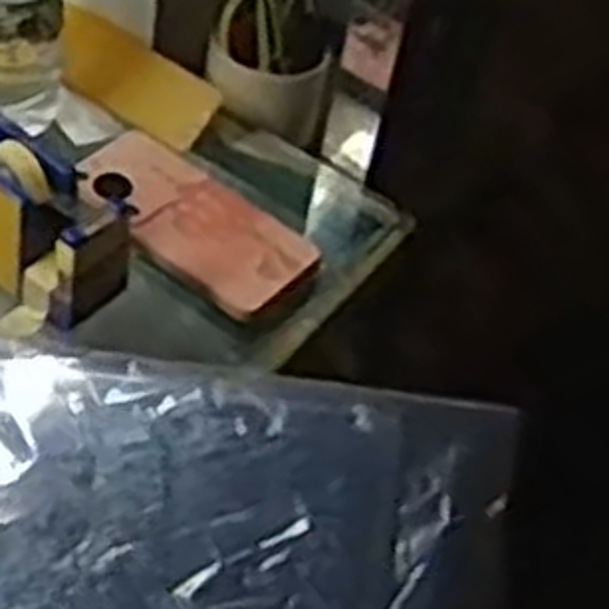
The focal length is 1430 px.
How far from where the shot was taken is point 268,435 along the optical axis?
1.984 ft

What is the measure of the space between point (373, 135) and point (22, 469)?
403 millimetres

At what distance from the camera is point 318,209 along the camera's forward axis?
98.9 cm

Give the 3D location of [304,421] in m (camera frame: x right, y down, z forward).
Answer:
(0.000, 0.048, 0.601)

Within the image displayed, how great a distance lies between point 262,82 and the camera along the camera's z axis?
99.2cm

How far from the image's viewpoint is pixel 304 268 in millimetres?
886

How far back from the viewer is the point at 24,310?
834mm

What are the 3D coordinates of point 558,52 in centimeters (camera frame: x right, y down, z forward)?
(16.2, -16.1, 92.2)

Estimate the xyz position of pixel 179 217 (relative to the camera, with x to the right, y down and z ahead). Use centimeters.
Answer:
(-7.8, -5.5, 89.1)

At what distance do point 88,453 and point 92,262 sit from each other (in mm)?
201

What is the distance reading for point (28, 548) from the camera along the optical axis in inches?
24.46

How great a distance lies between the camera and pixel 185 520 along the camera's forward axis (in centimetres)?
60.7

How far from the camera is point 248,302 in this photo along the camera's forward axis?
2.830 ft

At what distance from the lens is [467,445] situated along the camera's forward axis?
586 millimetres
